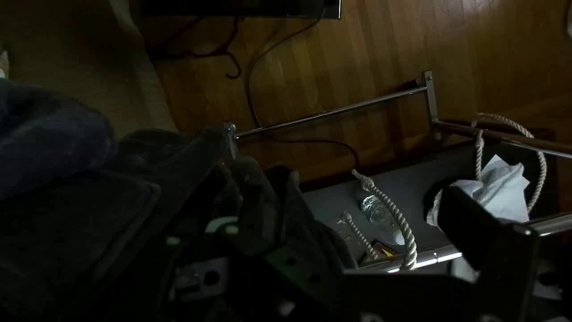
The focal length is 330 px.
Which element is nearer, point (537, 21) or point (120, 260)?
point (120, 260)

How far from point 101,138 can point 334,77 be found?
1.00m

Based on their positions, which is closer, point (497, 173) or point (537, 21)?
point (497, 173)

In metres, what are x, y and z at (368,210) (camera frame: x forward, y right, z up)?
(0.820, 0.200, -0.121)

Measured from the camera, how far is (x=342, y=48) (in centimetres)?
116.9

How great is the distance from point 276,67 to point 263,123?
20.4cm

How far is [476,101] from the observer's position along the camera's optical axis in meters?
1.25

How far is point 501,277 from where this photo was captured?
8.6 cm

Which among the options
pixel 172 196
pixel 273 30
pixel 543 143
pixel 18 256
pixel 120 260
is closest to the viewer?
pixel 18 256

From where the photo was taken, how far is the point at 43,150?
0.744 ft

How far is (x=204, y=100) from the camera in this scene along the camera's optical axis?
1.17 metres

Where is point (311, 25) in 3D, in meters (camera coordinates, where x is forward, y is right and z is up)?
(1.144, 0.081, 0.477)

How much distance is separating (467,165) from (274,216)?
647 mm

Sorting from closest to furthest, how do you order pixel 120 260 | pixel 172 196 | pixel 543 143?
pixel 120 260, pixel 172 196, pixel 543 143

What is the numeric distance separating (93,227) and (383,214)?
2.263ft

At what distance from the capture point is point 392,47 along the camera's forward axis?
1.18 metres

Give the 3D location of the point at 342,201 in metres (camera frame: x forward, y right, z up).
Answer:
(0.841, 0.139, -0.102)

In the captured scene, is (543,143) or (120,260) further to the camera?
(543,143)

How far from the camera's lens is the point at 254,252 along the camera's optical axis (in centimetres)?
9.9

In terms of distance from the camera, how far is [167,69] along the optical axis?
1.14m

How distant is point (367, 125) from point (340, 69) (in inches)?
9.16

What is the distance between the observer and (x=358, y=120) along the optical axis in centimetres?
123.2

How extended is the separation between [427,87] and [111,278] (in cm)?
118.7
